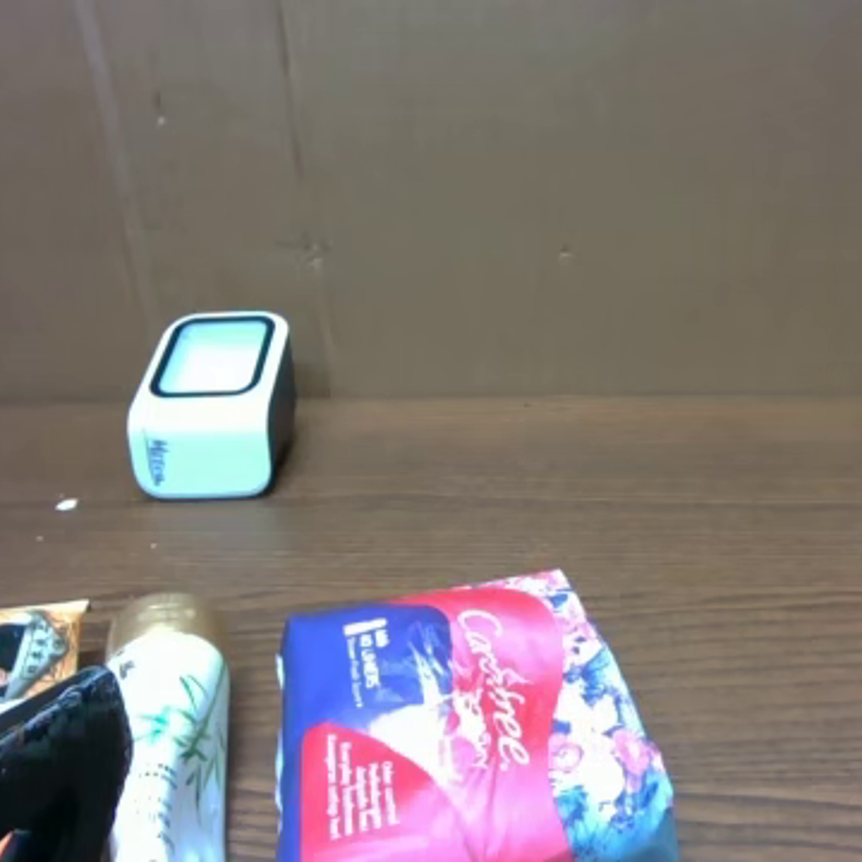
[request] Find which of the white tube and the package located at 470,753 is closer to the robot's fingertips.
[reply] the package
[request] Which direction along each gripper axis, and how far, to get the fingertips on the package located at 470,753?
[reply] left 9 mm, down 122 mm, forward 106 mm
